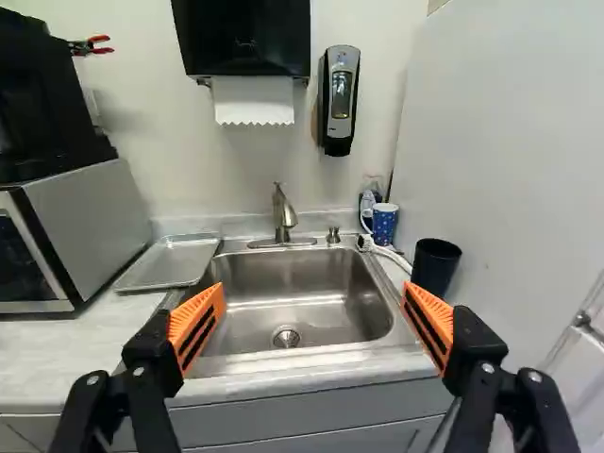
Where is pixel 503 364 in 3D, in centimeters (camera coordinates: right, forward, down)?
(35.4, 40.5, 23.8)

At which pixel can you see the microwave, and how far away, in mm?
(95, 231), 588 mm

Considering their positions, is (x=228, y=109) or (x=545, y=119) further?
(x=228, y=109)

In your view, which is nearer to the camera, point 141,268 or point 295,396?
point 295,396

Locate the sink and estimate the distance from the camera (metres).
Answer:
(284, 359), 0.446 metres

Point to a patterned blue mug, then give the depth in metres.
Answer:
(384, 224), 0.785 metres

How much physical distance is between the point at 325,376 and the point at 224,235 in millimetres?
669

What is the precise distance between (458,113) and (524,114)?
0.16 m

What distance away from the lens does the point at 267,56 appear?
1.684 ft

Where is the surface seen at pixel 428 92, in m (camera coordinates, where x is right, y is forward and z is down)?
(0.315, 0.593, -0.381)

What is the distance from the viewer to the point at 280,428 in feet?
1.56

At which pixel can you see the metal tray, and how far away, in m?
(172, 261), 0.753 m

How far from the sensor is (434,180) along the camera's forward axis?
590 mm

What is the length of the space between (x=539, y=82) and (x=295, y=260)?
727mm

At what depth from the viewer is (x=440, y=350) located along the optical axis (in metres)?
0.13

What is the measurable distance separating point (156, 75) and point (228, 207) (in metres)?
0.46

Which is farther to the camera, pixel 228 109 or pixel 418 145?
pixel 418 145

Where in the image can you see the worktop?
(66, 350)

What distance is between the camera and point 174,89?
0.69 m

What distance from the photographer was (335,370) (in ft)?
1.40

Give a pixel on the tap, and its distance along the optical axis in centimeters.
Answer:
(284, 217), 61.2 centimeters

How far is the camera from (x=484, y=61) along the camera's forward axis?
16.23 inches

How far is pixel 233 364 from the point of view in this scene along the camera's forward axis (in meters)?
0.44
